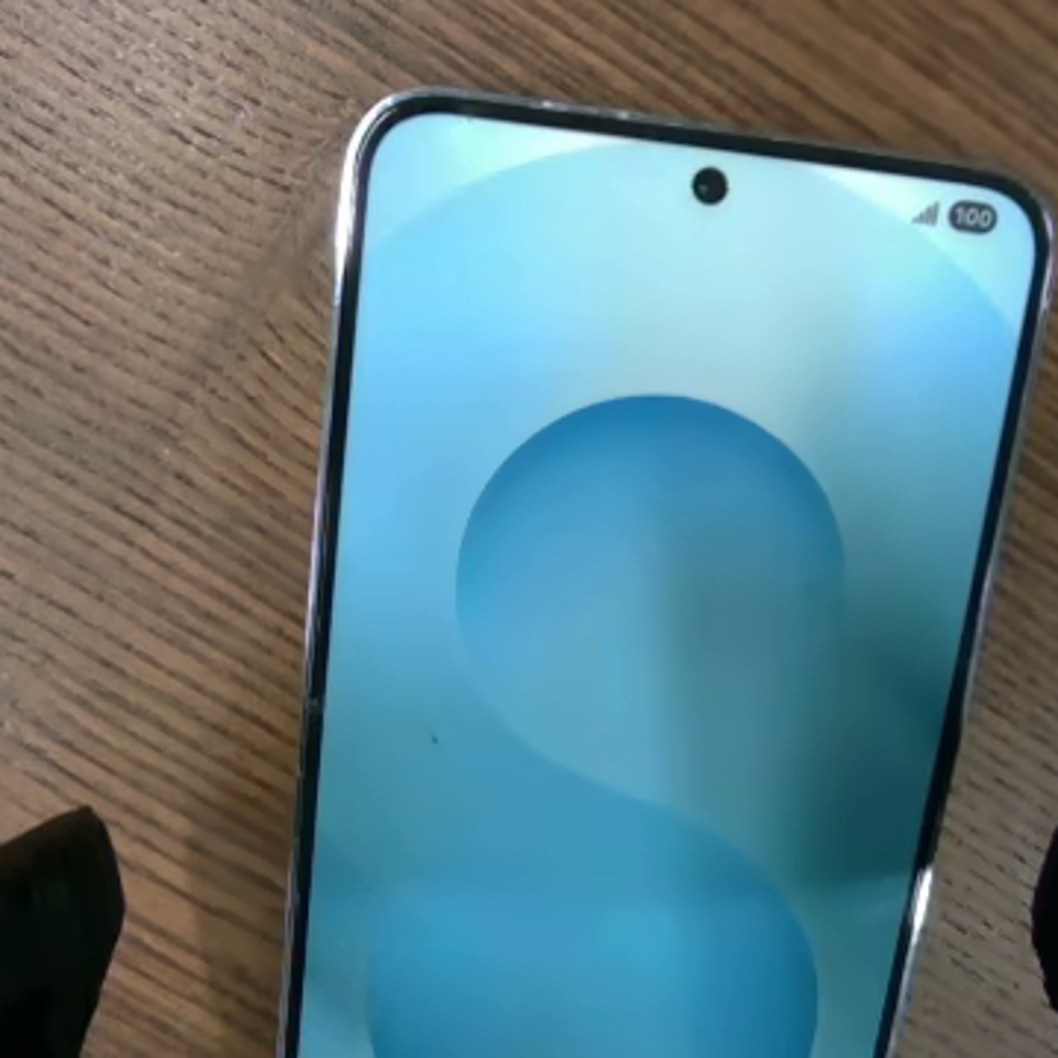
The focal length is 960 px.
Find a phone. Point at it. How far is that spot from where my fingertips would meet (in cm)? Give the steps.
Where the fingertips would meet: at (582, 868), depth ≈ 9.5 cm
Phone: at (692, 324), depth ≈ 9.8 cm
Forward = object depth - fingertip depth = 9.8 - 9.5 = 0.3 cm
Right of the fingertips ≈ 1.1 cm
Down from the fingertips ≈ -5.5 cm
Straight-line distance = √(forward² + right² + down²) = √(0.3² + 1.1² + (-5.5)²) = 5.6 cm
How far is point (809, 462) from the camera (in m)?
0.100
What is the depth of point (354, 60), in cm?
9.9
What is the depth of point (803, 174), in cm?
9.5
